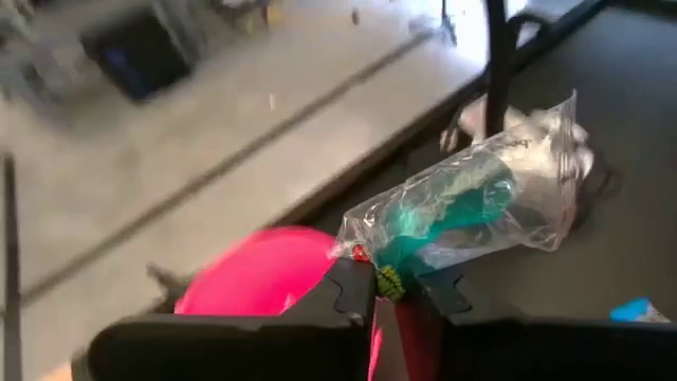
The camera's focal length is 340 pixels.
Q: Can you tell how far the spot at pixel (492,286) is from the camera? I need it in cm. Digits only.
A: 33.1
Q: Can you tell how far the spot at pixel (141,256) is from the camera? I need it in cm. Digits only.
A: 154.8
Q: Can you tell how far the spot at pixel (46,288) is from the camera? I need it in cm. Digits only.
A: 156.2
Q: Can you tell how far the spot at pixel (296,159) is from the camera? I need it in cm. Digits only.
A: 172.3
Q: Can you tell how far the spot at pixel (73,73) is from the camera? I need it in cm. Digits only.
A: 248.8
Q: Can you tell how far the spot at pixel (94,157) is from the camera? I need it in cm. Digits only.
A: 217.3
